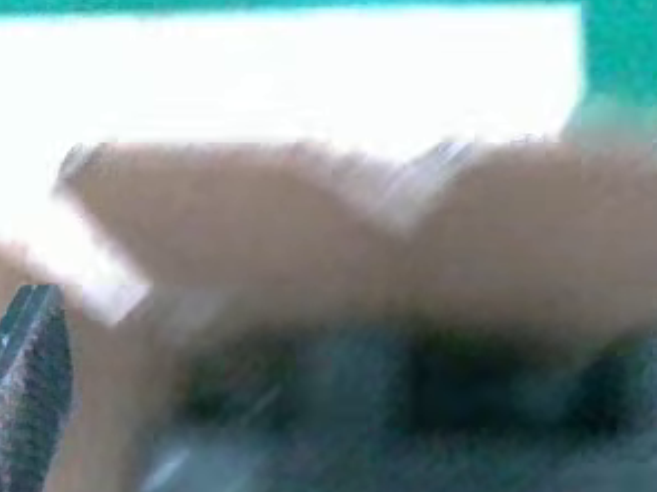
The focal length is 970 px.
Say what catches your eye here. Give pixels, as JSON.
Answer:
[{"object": "blurred carton", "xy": [486, 217]}]

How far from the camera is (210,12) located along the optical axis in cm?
46.6

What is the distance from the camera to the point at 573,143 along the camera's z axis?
0.887 feet

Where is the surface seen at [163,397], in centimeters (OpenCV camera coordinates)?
(-7.1, 6.5, 41.7)

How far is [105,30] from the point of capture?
46.9 centimetres

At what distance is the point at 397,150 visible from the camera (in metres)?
0.284

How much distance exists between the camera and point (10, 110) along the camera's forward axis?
46.3cm

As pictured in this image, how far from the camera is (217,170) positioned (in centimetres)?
30.2

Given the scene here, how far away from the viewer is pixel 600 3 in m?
0.451

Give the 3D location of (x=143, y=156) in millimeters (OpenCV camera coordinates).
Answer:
(-57, -27, 300)

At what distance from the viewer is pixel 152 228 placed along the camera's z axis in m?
0.340
